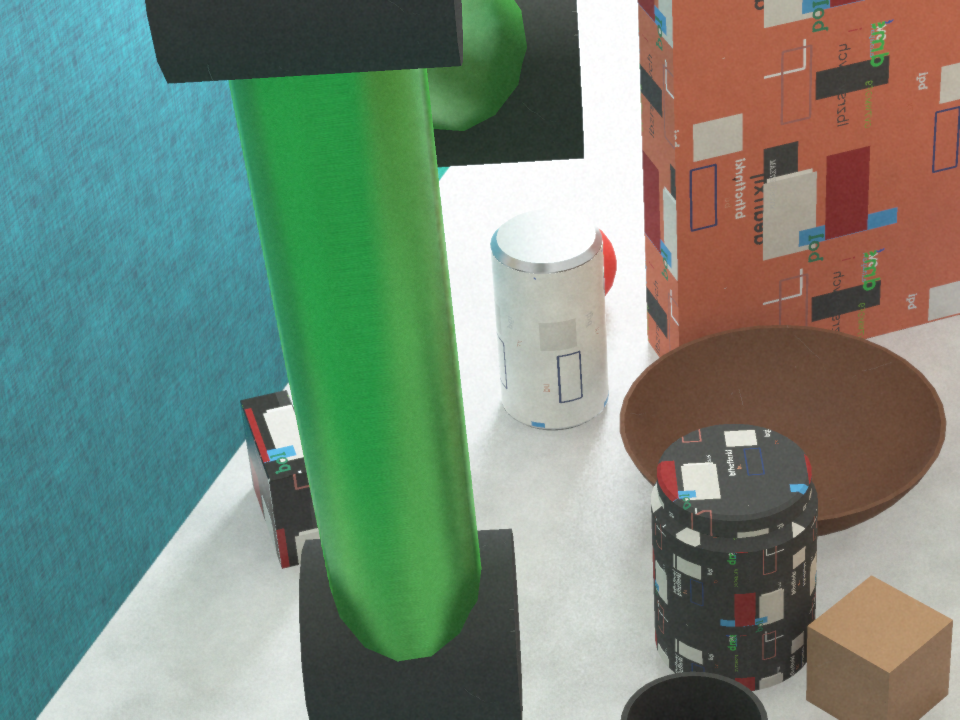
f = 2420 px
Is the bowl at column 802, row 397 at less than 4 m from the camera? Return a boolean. True
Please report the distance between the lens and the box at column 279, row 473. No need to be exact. The box at column 279, row 473 appears at a camera distance of 1.3 m.
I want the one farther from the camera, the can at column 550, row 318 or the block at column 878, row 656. In this photo, of the can at column 550, row 318 and the block at column 878, row 656, the more distant one is the can.
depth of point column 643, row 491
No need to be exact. Point column 643, row 491 is at a depth of 1.4 m.
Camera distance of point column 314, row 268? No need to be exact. In this image, the depth of point column 314, row 268 is roughly 0.8 m.
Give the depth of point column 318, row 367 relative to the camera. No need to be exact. Point column 318, row 367 has a depth from the camera of 0.9 m.
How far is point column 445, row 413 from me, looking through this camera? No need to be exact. From the lens, point column 445, row 413 is about 0.9 m away.
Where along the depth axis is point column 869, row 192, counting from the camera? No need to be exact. The z-distance from the camera to point column 869, row 192 is 1.5 m.
